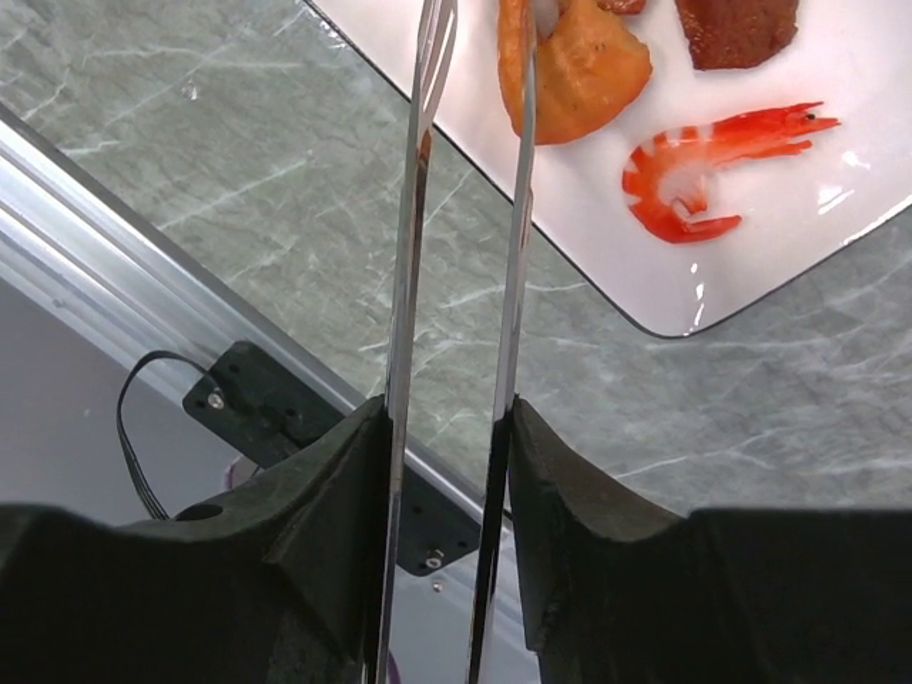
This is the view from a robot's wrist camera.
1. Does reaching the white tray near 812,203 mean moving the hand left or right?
right
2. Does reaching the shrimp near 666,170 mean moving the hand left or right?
right
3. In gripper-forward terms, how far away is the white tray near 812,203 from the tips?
3.7 inches
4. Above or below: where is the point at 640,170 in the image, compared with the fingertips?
above
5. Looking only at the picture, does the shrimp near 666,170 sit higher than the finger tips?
yes
